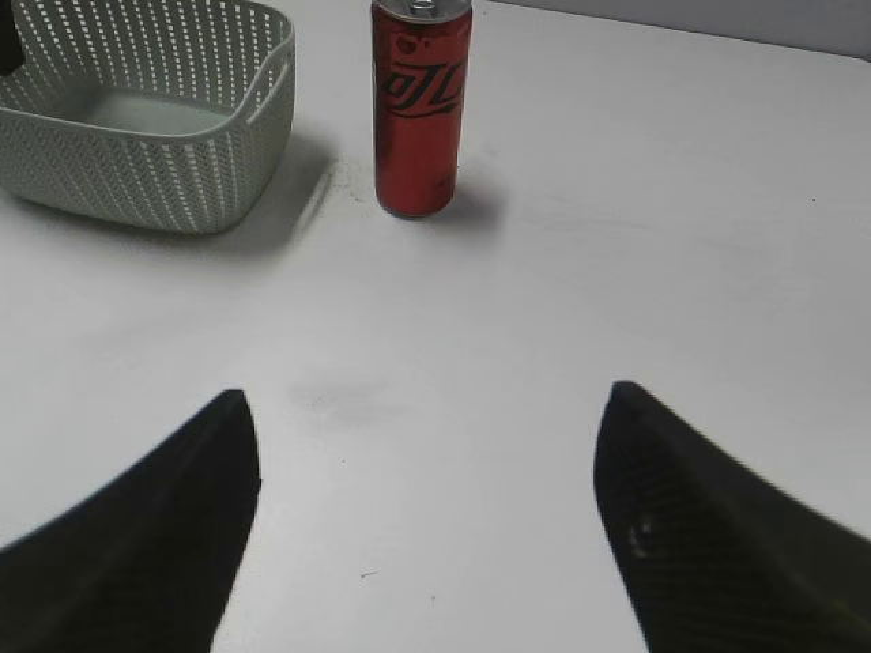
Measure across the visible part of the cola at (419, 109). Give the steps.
Physical span ~ 5.2 cm
Edges: (373, 109), (462, 109)
Apparent span = 462 - 373 = 89 px
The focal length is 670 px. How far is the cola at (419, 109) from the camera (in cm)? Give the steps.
Distance = focal length * physical span / apparent span = 670 * 5.2 / 89 = 39.1 cm
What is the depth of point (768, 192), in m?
0.479
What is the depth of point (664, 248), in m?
0.438
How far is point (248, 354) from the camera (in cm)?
37.1
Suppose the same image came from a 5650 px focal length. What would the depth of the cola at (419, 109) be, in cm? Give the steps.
Distance = focal length * physical span / apparent span = 5650 * 5.2 / 89 = 330.1 cm
